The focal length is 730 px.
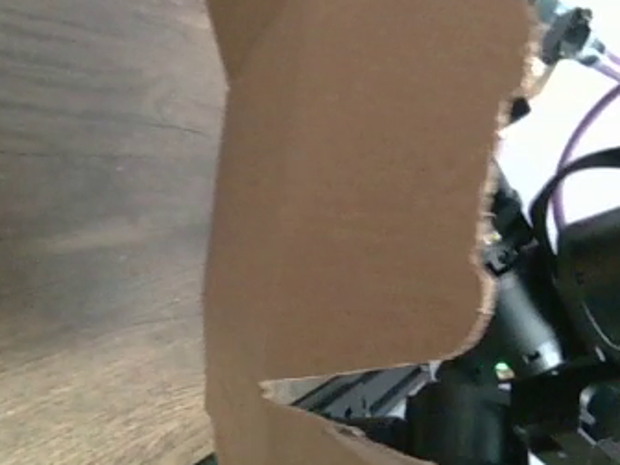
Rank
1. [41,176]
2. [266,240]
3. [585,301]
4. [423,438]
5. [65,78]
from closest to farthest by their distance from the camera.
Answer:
1. [266,240]
2. [585,301]
3. [41,176]
4. [65,78]
5. [423,438]

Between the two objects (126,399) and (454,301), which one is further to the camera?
(126,399)

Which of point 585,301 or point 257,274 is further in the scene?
point 585,301

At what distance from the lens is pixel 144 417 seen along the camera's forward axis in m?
0.38

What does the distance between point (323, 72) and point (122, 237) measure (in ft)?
0.87

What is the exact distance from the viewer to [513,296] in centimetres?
32.1

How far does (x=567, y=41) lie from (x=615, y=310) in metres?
0.12

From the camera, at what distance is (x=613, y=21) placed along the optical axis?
28.38 inches

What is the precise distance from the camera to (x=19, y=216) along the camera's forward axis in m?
0.32

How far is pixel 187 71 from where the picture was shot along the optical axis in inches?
18.19

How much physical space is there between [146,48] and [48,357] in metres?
0.20

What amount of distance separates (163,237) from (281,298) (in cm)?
28.7

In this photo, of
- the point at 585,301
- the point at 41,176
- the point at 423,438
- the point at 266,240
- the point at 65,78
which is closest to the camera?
the point at 266,240

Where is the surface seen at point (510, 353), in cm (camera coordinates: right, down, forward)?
(8.8, 5.3, 32.7)

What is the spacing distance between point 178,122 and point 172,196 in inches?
1.93

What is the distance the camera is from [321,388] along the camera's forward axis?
22.67 inches

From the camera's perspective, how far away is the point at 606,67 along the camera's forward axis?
34.0 centimetres

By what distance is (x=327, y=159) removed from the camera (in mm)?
137

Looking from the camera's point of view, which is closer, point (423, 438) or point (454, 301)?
point (454, 301)

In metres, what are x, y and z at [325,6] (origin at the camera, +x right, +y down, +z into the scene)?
(0.003, -0.043, 0.137)

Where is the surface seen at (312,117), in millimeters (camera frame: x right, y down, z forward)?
(0, -22, 138)

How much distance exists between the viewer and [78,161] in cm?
35.8
